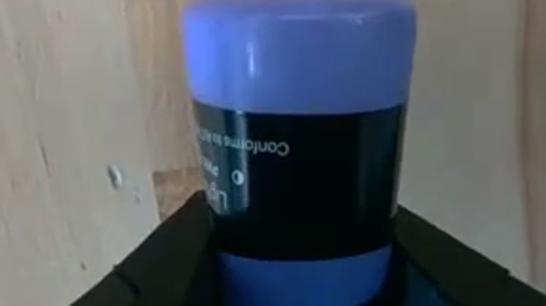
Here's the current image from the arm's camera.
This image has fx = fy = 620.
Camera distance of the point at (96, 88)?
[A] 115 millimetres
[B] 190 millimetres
A
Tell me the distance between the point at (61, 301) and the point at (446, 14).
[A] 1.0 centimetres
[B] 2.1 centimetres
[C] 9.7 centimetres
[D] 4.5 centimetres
C
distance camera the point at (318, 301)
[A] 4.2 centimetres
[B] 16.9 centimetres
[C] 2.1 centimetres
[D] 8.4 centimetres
D
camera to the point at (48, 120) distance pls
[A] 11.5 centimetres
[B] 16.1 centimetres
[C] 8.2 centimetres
A
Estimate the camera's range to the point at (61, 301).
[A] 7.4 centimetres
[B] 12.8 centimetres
B
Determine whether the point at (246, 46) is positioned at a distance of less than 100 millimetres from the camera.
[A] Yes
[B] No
A
